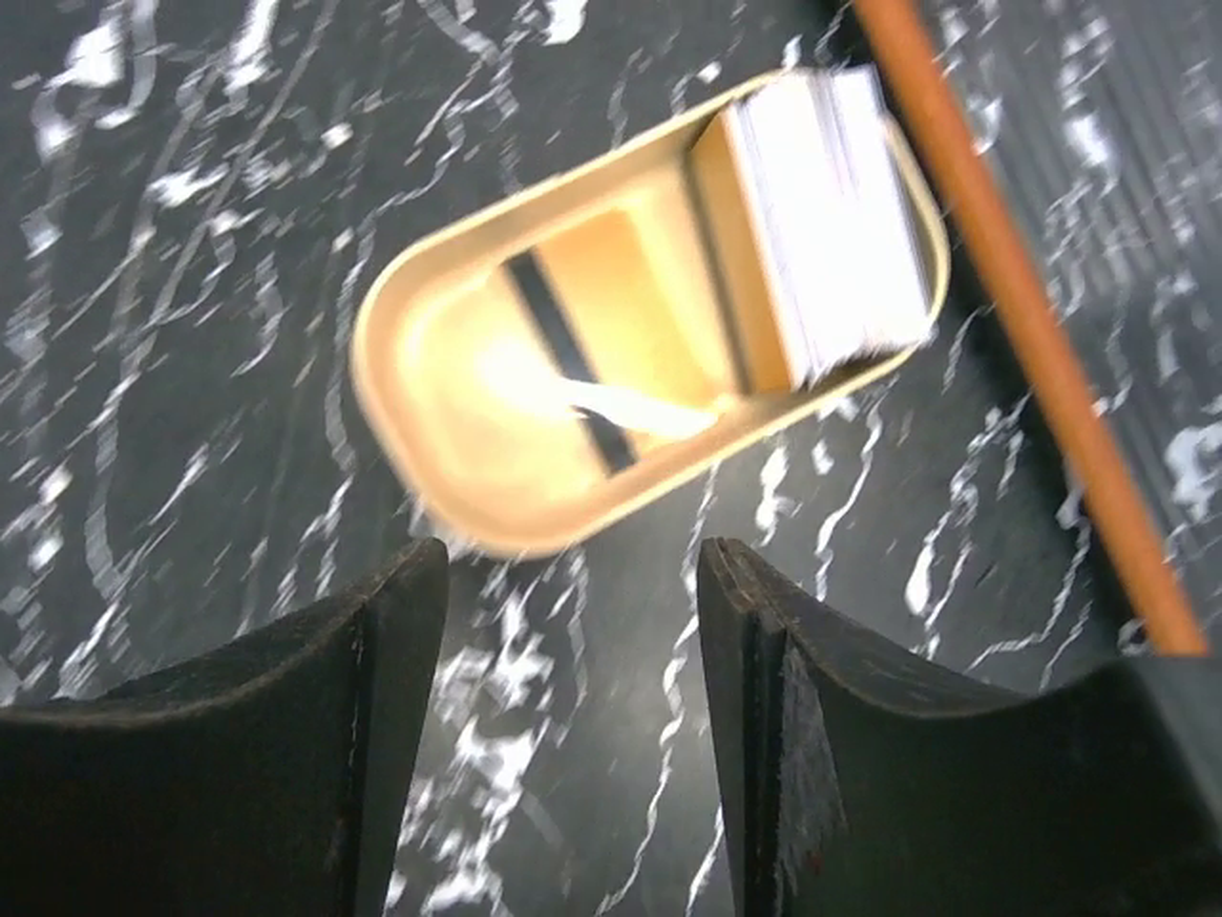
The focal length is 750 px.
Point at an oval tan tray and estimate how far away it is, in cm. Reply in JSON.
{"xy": [455, 377], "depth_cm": 26.2}
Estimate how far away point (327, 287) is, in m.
0.261
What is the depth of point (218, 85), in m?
0.252
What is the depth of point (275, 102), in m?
0.255
